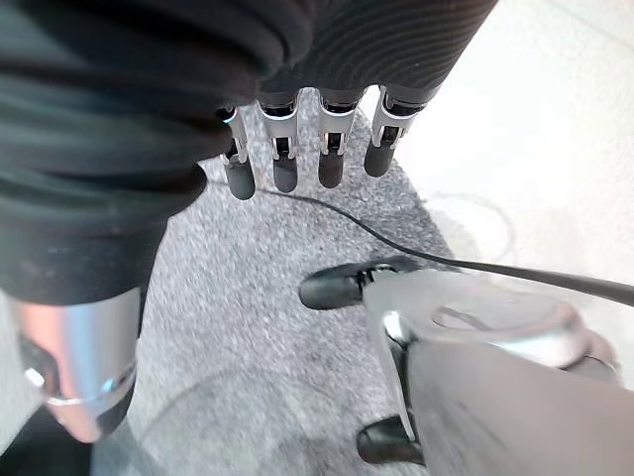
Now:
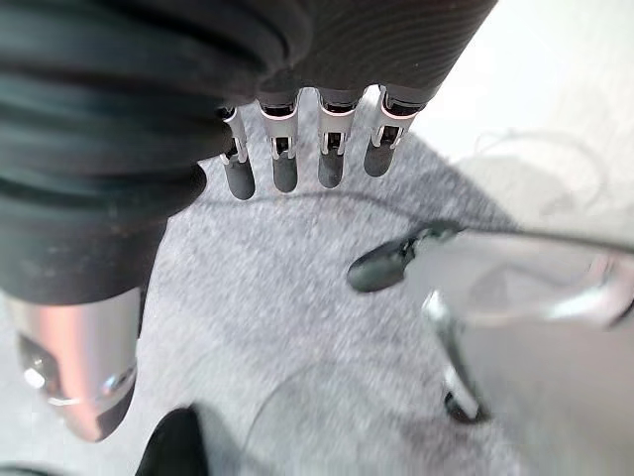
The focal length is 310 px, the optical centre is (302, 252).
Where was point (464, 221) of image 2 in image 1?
[423, 262]
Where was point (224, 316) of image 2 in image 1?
[158, 296]
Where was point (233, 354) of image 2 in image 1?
[156, 340]
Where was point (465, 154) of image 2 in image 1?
[438, 204]
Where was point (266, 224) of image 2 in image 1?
[234, 212]
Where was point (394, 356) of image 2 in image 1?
[322, 378]
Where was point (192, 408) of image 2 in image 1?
hidden
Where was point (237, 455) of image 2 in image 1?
[128, 450]
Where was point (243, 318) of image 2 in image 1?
[178, 303]
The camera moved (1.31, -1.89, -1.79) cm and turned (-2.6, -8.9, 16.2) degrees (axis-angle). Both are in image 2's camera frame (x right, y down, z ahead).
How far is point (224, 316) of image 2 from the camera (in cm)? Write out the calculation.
In image 1: (158, 296)
Lens distortion: small
With the camera's turn undone = (158, 296) rotated by (2.6, 8.9, -16.2) degrees = (228, 309)
Shift in y = 309 - 316 = -7 px, too small to triangulate
Depth ~ 63.9 cm
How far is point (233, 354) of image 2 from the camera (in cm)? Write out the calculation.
In image 1: (156, 340)
Lens distortion: small
With the camera's turn undone = (156, 340) rotated by (2.6, 8.9, -16.2) degrees = (238, 349)
Shift in x = 238 - 233 = 5 px, too small to triangulate
Depth ~ 64.4 cm
